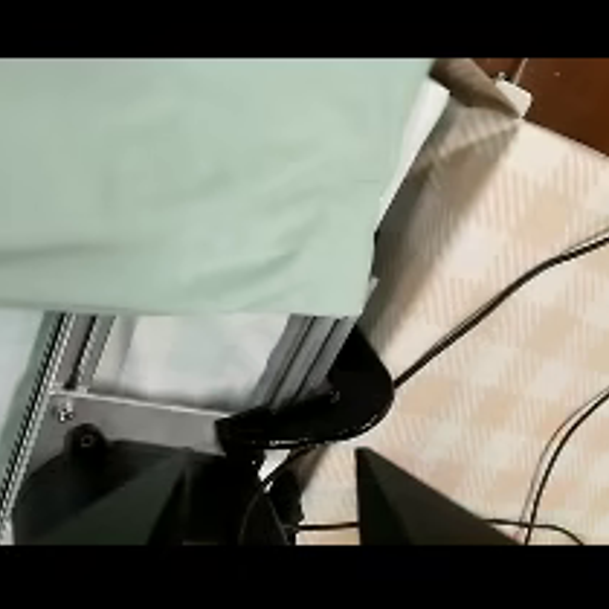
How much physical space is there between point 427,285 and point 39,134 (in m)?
0.288

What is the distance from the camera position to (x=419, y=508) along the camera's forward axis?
0.149 meters

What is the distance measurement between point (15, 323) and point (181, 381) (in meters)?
0.115

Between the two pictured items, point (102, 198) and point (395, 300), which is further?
point (395, 300)

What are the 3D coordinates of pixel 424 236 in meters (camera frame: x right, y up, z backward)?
(0.088, 0.050, -0.499)

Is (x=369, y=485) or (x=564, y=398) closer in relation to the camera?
(x=369, y=485)

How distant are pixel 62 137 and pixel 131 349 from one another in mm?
144

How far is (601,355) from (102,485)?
0.437 meters

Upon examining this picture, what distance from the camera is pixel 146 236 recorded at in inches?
14.80

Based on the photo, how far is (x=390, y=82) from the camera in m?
0.401

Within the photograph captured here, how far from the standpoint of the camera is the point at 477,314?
519 mm

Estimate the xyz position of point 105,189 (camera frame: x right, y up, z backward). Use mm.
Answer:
(-106, 61, -354)

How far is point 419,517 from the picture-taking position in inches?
5.66

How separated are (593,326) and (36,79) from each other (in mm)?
471

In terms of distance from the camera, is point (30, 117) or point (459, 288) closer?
point (30, 117)

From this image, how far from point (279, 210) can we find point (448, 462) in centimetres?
30.9

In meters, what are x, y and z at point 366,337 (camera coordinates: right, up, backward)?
(0.049, -0.026, -0.522)

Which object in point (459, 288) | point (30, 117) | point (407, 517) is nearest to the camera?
point (407, 517)

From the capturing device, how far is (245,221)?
1.302 ft

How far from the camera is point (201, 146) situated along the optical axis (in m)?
0.365

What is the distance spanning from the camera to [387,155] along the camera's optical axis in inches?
16.41

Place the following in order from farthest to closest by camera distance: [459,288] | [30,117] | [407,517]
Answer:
[459,288] > [30,117] > [407,517]

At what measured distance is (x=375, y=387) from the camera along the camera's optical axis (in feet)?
1.611
